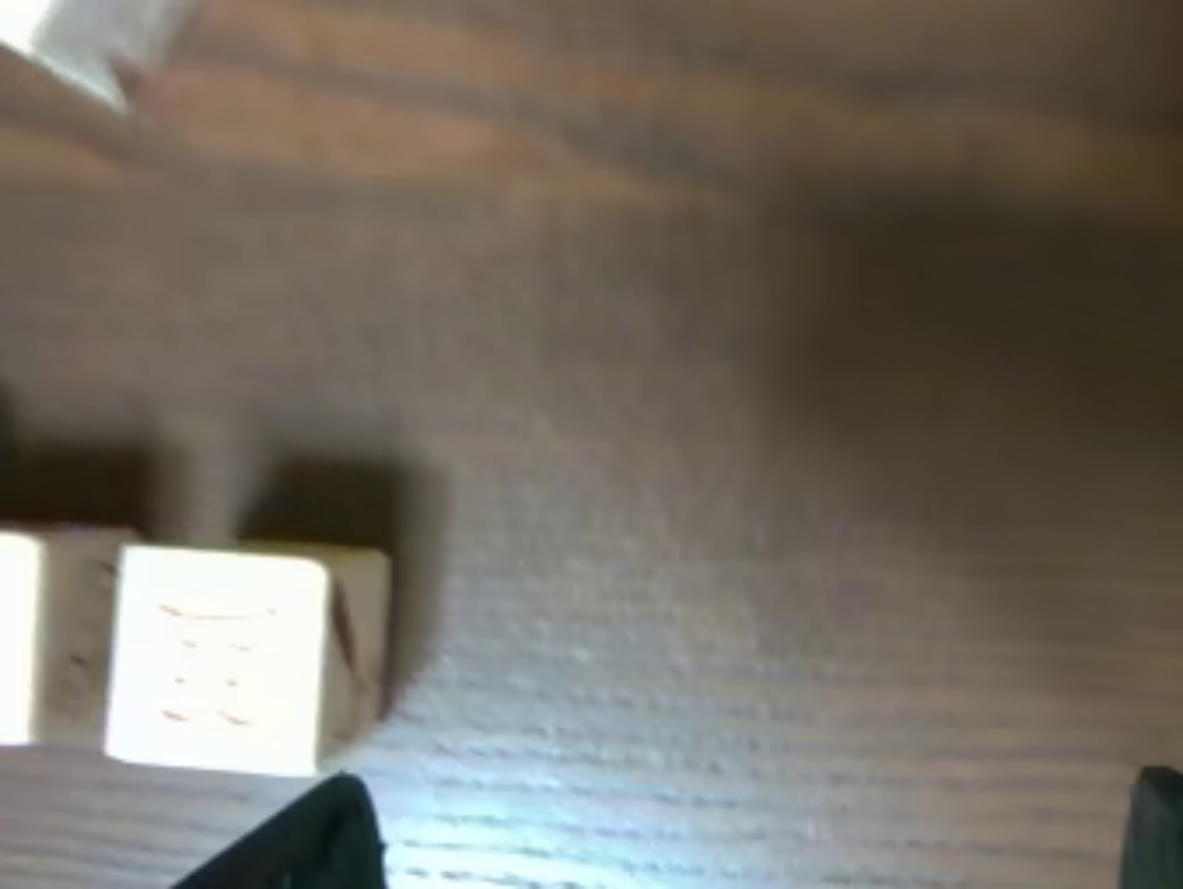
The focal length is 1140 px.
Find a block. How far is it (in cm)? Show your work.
Location: (246, 635)
Edge pixels: (117, 645), (379, 668)
Apparent size = √((379 − 117)² + (668 − 645)²) = 263 px
True size ≈ 3.7 cm
Depth = focal length × true size / apparent size = 1140 × 3.7 / 263 = 16.0 cm
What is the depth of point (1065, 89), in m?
0.188
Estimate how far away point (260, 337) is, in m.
0.192
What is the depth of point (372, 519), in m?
0.190
